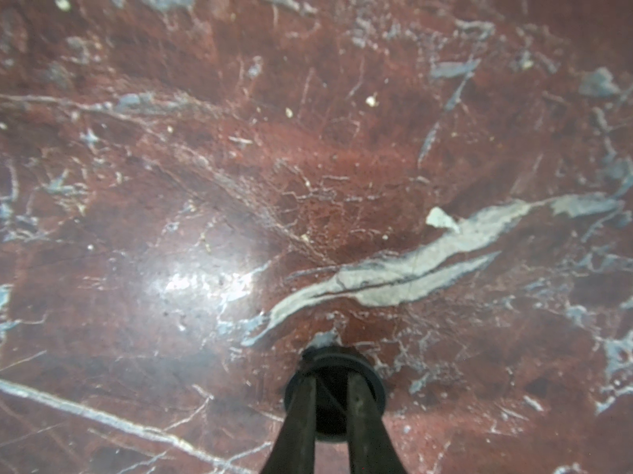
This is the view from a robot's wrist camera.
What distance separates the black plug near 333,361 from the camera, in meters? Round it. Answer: The camera is 0.09 m from the black plug near 333,361.
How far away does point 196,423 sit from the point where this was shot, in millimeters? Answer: Its depth is about 107 mm.
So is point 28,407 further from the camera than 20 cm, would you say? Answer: No.
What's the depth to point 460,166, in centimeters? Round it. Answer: It's roughly 8 cm from the lens.
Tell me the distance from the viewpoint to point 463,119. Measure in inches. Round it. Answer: Roughly 3 in from the viewpoint.
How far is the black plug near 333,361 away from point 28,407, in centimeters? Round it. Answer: The distance is about 12 cm.
